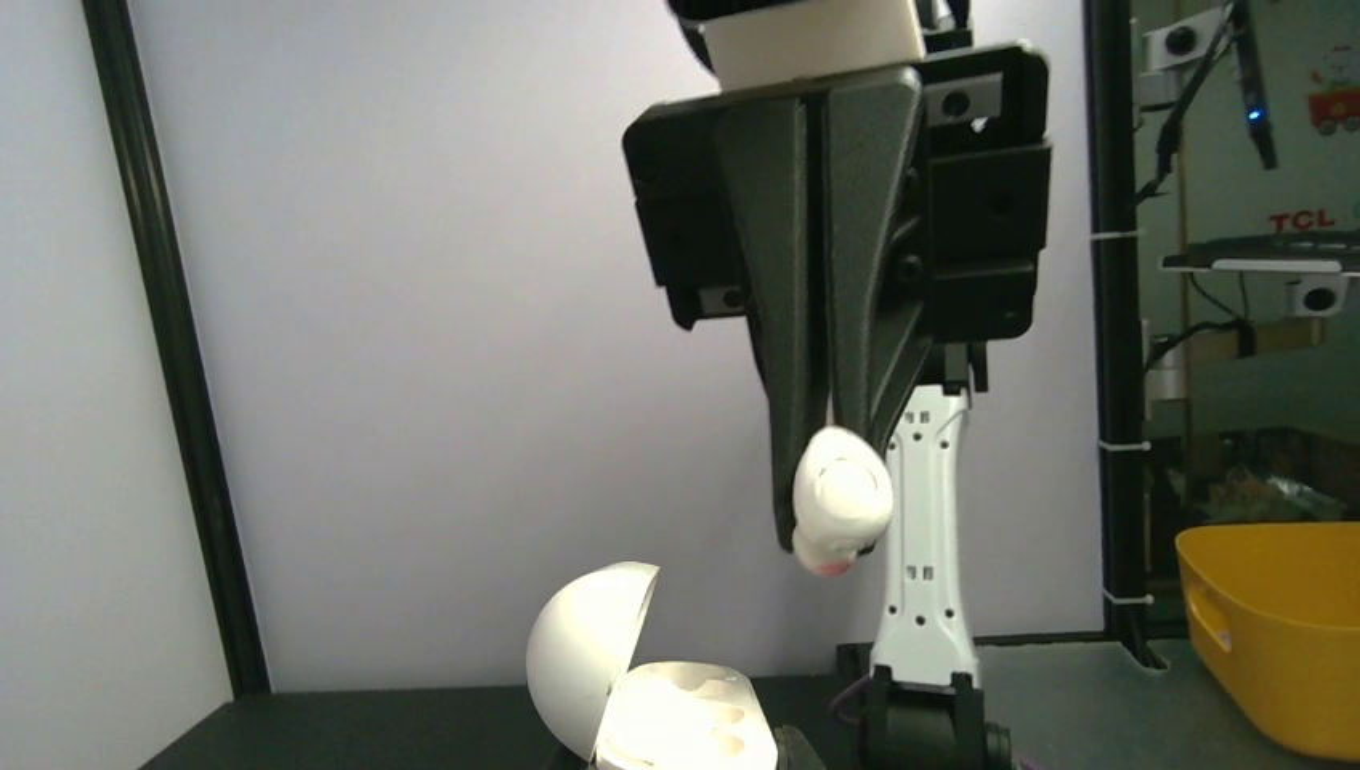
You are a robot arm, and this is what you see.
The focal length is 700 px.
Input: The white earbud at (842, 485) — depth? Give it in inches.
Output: About 4.2 in.
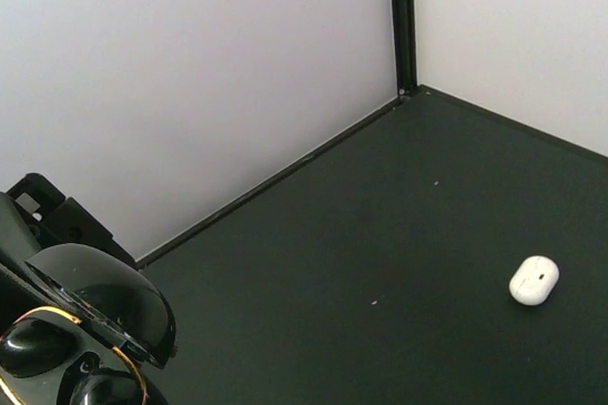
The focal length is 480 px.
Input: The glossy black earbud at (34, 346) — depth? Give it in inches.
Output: About 4.7 in.
